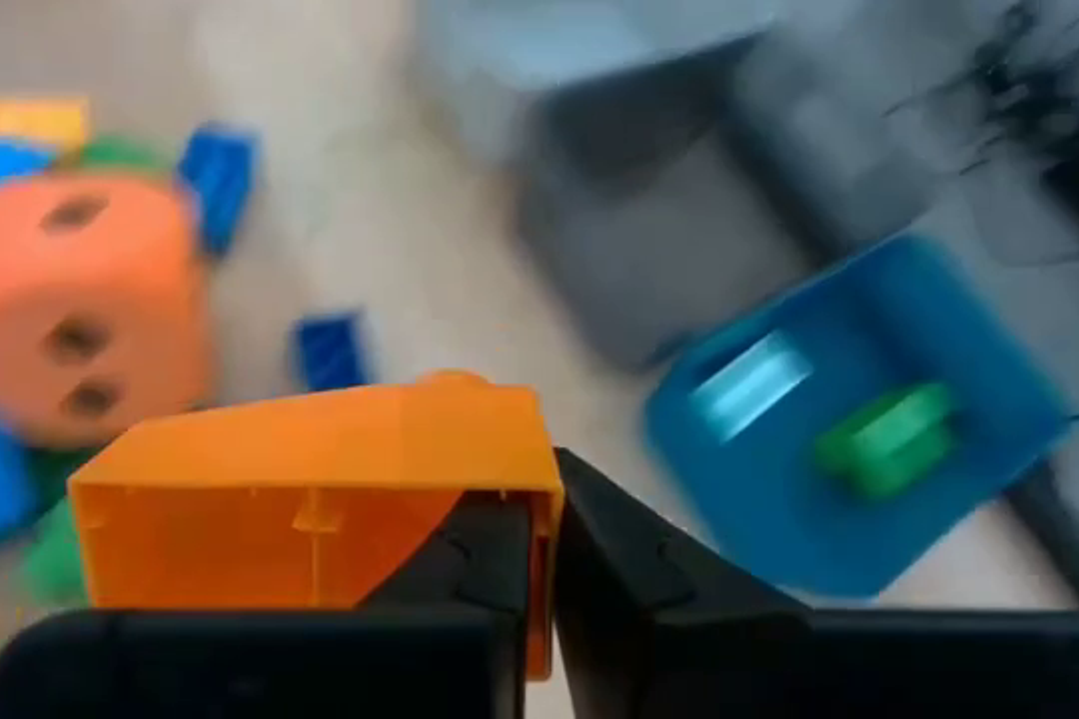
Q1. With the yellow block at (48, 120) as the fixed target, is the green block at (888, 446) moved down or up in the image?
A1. up

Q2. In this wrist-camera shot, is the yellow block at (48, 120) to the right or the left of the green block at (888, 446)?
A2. left

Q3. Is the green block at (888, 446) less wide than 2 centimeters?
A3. no

